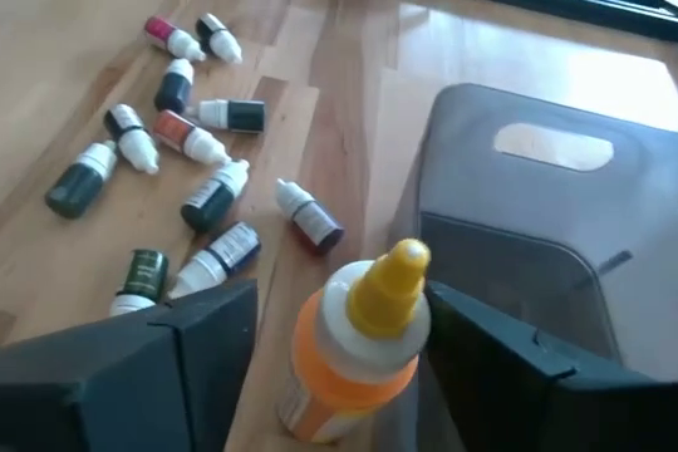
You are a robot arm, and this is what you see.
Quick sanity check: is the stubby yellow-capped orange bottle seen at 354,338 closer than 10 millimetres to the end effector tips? no
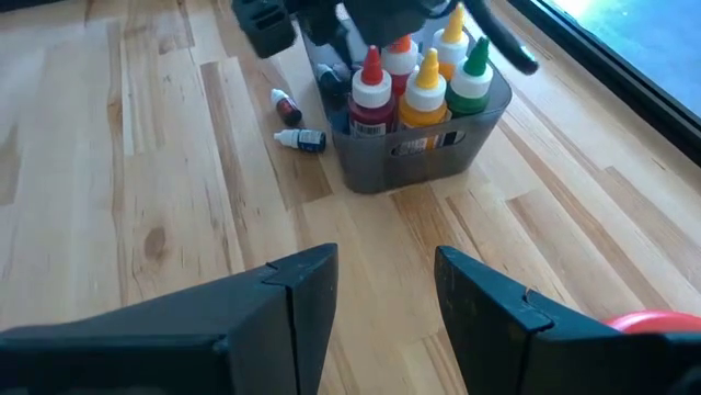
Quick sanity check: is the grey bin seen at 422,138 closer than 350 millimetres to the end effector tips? yes
